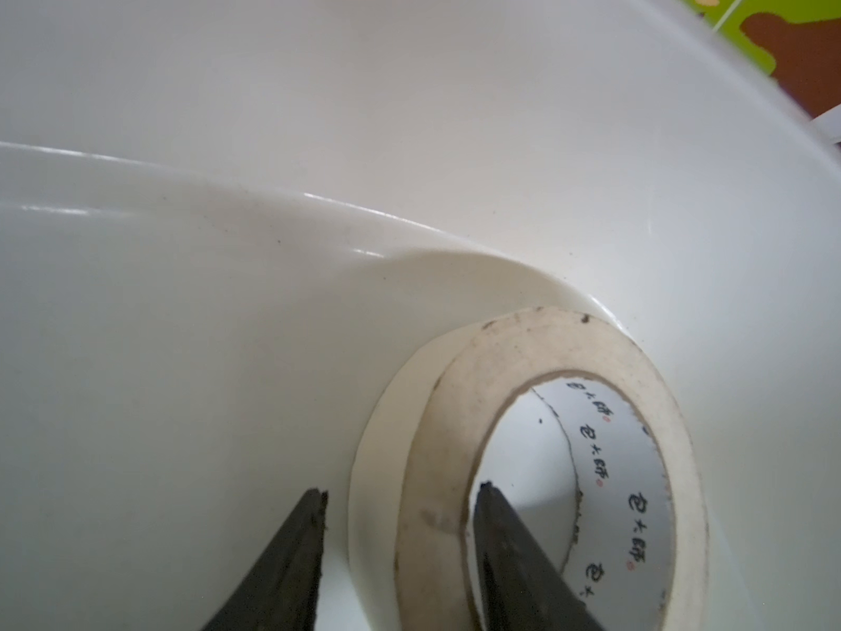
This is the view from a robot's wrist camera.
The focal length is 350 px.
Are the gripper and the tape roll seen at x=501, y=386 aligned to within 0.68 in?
No

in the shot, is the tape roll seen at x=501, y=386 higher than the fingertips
Yes

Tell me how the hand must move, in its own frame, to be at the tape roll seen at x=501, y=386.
Right: 1.0 in, up: 1.1 in and forward: 0.6 in

